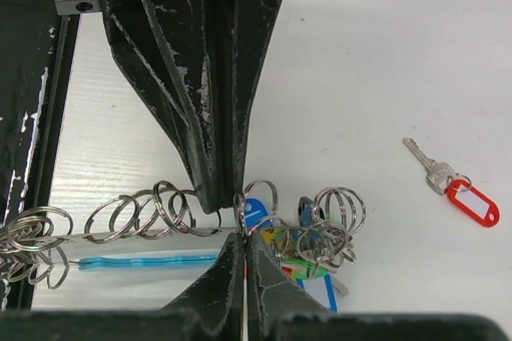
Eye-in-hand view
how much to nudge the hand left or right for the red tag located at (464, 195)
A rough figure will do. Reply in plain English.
The left-right offset of the red tag located at (464, 195) with respect to the end effector is 7 in to the right.
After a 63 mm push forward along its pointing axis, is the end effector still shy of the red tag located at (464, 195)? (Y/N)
Y.
